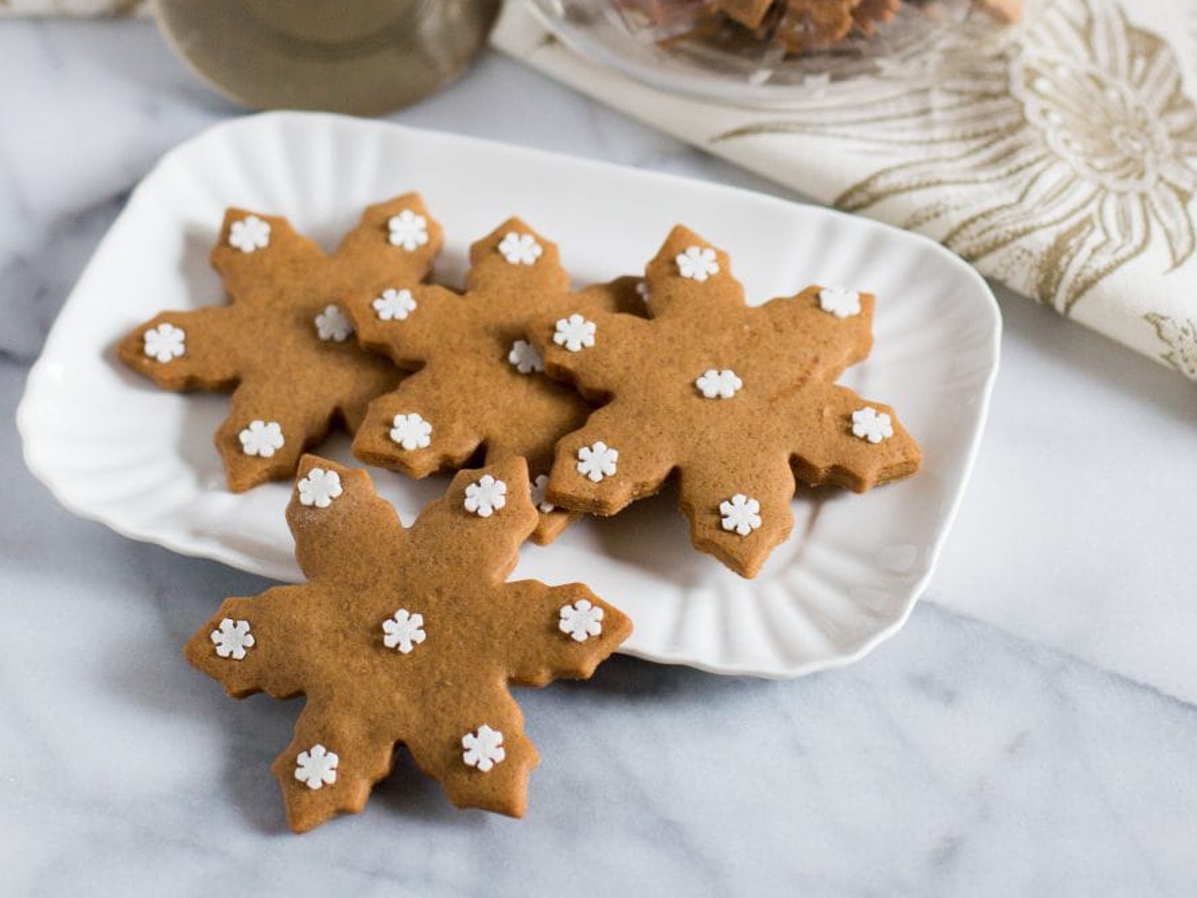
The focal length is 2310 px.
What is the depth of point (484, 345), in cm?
52.1
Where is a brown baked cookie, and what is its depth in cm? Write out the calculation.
Location: (404, 642)
Edge pixels: (226, 691), (586, 589)
Apparent size = sqrt((586 - 226)**2 + (691 - 589)**2) = 374 px
Real size ~ 7.8 cm
Depth = focal length * real size / apparent size = 2310 * 7.8 / 374 = 48.2 cm
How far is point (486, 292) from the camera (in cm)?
53.0
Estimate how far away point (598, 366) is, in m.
0.509
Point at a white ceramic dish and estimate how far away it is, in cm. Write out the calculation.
Location: (598, 237)
Edge pixels: (66, 306), (970, 450)
Apparent size = sqrt((970 - 66)**2 + (450 - 306)**2) = 915 px
Real size ~ 21.0 cm
Depth = focal length * real size / apparent size = 2310 * 21.0 / 915 = 53.0 cm
